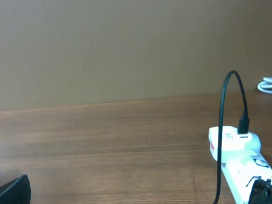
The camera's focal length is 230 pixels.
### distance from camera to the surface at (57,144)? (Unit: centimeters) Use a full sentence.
The camera sees the surface at (57,144) at a depth of 47.0 cm.

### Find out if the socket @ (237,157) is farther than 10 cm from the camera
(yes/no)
yes

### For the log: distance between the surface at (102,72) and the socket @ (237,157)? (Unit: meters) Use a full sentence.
The distance of the surface at (102,72) from the socket @ (237,157) is about 0.399 m.

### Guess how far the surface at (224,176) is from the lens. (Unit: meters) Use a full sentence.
The estimated depth of the surface at (224,176) from the camera is 0.344 m.

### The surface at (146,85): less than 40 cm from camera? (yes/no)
no

